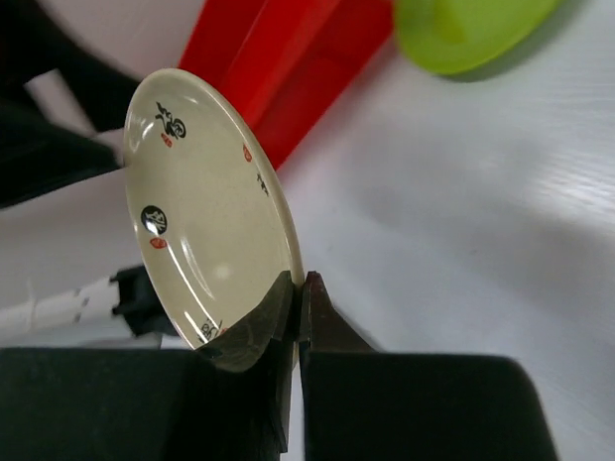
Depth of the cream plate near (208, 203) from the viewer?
About 20.1 cm.
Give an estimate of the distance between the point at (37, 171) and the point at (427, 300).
About 27.0 cm.
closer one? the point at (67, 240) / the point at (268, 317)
The point at (268, 317).
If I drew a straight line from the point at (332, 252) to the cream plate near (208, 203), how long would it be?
About 21.6 cm.
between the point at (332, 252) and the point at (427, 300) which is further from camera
The point at (332, 252).
